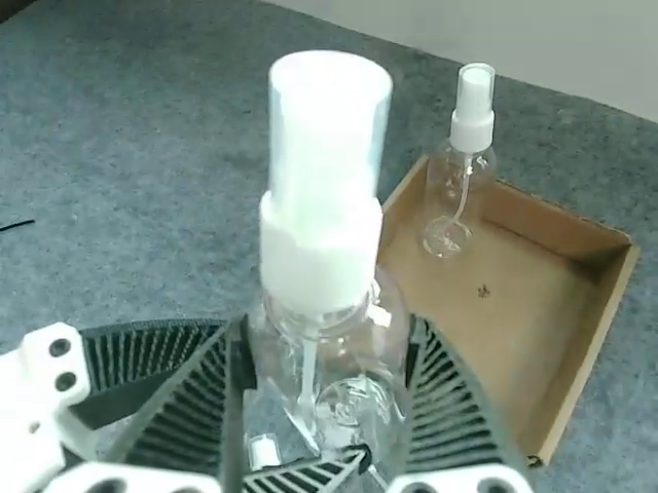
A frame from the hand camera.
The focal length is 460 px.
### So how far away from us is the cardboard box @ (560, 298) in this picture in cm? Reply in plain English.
About 31.7 cm from the camera.

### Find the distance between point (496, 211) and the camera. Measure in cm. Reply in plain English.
Roughly 34.2 cm.

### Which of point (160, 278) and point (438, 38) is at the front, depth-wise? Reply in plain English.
Point (160, 278) is in front.

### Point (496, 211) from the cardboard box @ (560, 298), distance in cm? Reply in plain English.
approx 7.5 cm

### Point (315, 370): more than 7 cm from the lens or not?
Yep.

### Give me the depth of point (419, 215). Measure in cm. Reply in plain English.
Somewhere near 36.1 cm.

